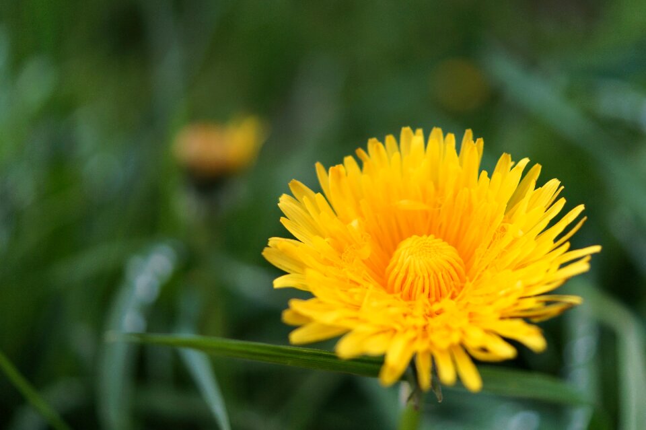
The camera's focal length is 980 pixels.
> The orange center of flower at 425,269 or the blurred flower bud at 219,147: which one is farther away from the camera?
Looks like the blurred flower bud.
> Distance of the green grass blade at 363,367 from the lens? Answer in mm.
111 millimeters or so.
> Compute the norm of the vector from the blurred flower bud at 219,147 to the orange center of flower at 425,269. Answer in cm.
roughly 9 centimeters
